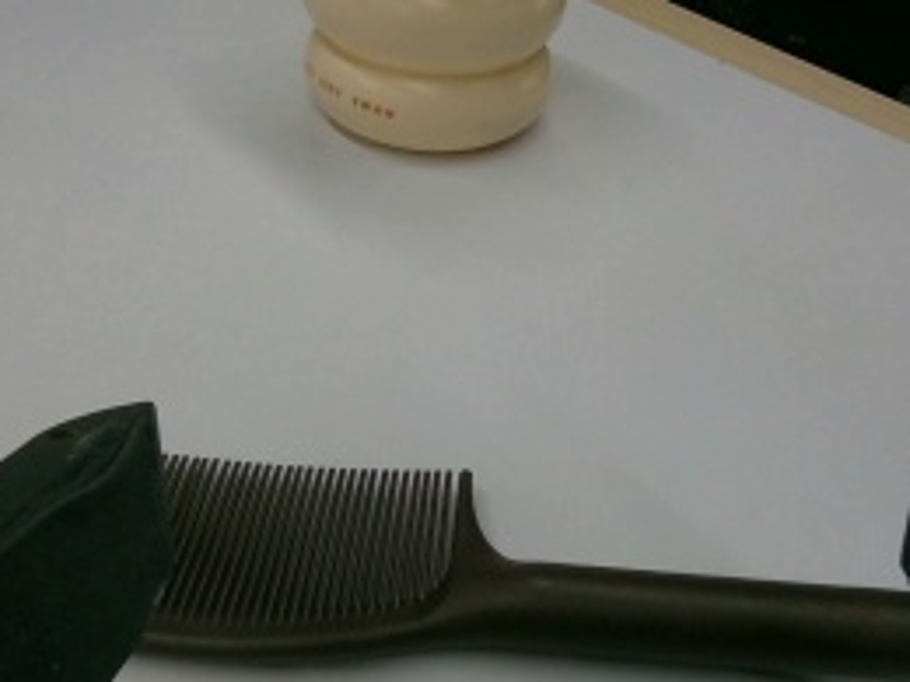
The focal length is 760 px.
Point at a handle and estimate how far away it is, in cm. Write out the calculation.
Pixel: (540, 606)
Endpoints: (702, 662), (709, 578)
Apparent size = sqrt((709 - 702)**2 + (662 - 578)**2) = 84 px
True size ~ 1.7 cm
Depth = focal length * true size / apparent size = 760 * 1.7 / 84 = 15.4 cm
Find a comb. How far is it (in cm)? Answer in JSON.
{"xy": [334, 561], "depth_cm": 16.8}
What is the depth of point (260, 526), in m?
0.175
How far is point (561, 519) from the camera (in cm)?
19.1
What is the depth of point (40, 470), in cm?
7.0
